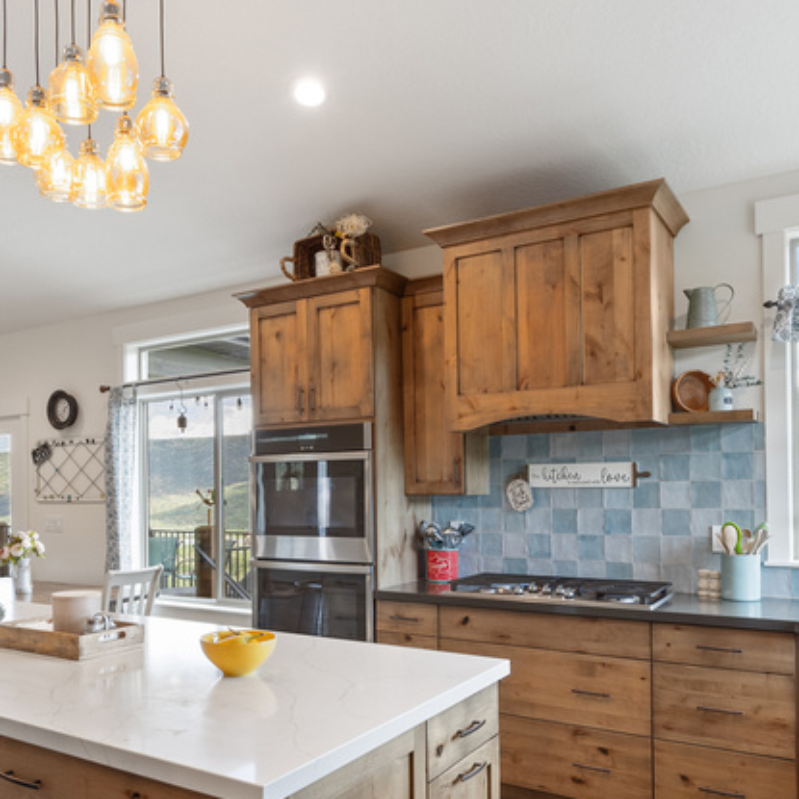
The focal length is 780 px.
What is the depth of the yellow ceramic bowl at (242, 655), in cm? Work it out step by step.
Endpoints: (200, 644), (274, 647)
Actual size ≈ 17.0 cm
Apparent size = √((274 - 200)² + (647 - 644)²) = 74 px
Distance from the camera = focal length · actual size / apparent size = 780 · 17.0 / 74 = 179.2 cm
